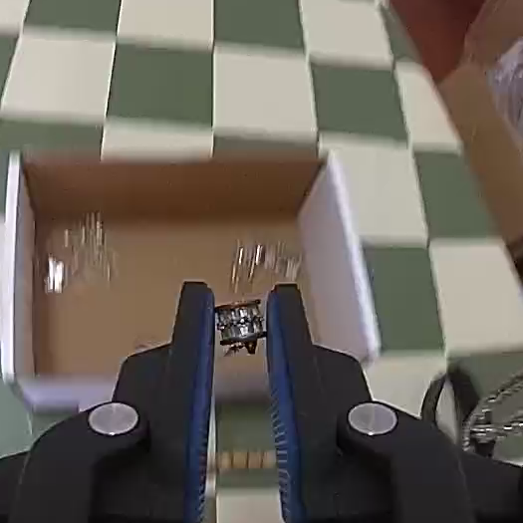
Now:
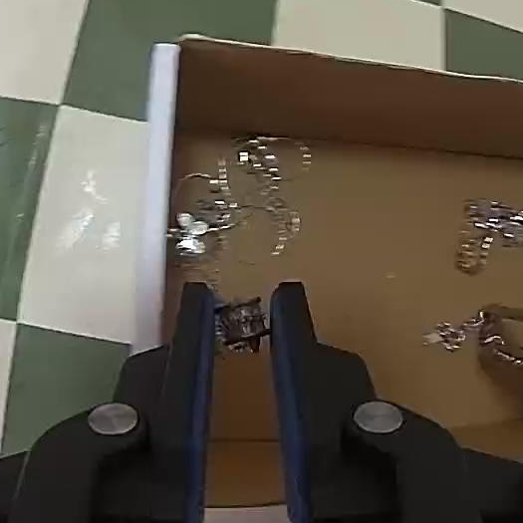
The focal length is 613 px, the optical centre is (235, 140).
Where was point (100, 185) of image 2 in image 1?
[1, 256]
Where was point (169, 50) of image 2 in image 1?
[15, 161]
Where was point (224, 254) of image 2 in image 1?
[71, 294]
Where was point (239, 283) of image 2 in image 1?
[86, 304]
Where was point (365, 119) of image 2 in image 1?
[144, 196]
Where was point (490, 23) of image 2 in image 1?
[251, 133]
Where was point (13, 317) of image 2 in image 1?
out of view
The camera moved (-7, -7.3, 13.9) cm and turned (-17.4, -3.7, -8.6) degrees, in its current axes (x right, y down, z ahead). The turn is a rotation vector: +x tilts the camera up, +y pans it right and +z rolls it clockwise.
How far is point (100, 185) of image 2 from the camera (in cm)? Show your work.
Same point in image 1: (1, 256)
Lens distortion: too large to triangulate
Depth ~ 21.0 cm
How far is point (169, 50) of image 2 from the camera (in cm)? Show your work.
Same point in image 1: (15, 161)
Lens distortion: too large to triangulate
Depth ~ 15.4 cm
